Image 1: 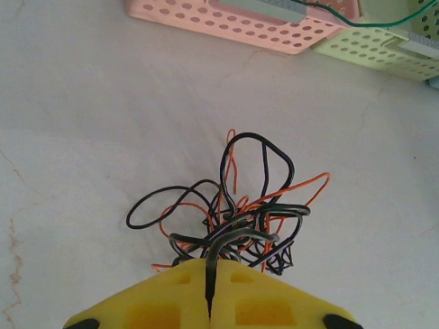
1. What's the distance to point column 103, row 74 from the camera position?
Roughly 11.3 inches.
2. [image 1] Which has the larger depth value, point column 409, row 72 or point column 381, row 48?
Point column 409, row 72.
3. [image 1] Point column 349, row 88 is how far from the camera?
Roughly 16.7 inches.
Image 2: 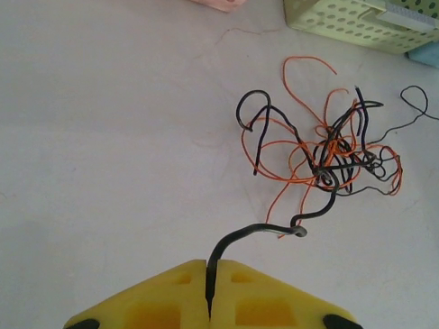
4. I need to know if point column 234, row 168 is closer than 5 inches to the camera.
No.
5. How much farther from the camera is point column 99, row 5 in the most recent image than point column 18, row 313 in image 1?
2.2 inches.
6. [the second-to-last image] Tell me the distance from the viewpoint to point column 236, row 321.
Roughly 2.7 inches.
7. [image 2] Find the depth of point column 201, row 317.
Roughly 2.6 inches.
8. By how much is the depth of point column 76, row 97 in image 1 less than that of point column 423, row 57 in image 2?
8.1 inches.
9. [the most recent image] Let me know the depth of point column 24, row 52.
Roughly 9.9 inches.
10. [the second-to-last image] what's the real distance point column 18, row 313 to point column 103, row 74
Roughly 7.3 inches.
